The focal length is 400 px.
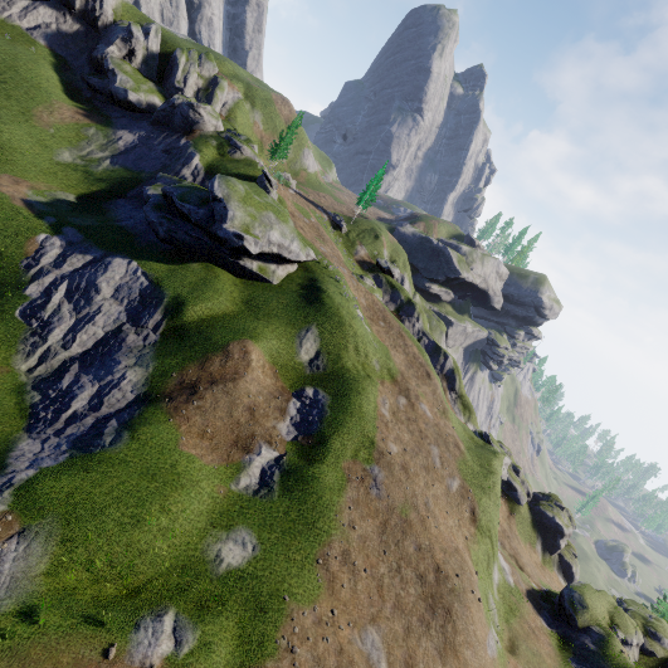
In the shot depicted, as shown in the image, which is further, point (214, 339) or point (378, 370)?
point (378, 370)

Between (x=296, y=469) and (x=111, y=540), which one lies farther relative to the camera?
(x=296, y=469)

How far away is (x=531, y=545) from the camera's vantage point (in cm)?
4819

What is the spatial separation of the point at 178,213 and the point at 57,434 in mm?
22702

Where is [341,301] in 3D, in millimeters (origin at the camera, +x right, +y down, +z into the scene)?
(656, -3130, 39170)

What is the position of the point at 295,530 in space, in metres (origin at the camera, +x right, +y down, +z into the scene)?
(-2.16, 10.72, 21.62)

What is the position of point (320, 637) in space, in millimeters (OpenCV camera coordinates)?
(-642, 13546, 17634)

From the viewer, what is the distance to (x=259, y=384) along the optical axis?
2984cm

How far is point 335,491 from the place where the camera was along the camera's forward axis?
965 inches

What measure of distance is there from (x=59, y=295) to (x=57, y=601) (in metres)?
23.5

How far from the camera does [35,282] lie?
1197 inches

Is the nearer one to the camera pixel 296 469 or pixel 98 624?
pixel 98 624

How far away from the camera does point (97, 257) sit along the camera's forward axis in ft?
108

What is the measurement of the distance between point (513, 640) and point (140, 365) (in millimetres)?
31790

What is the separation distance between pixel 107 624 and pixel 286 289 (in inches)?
1130

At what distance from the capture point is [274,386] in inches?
1215

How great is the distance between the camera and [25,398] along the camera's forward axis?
24.3 metres

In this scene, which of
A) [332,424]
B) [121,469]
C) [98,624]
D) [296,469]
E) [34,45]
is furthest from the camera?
[34,45]

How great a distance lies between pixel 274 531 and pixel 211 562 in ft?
12.1

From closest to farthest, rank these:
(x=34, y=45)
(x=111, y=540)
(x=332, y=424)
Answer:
(x=111, y=540)
(x=332, y=424)
(x=34, y=45)

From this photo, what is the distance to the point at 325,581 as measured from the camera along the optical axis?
65.9ft

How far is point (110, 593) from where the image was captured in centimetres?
1580

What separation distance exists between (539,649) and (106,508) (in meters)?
30.1
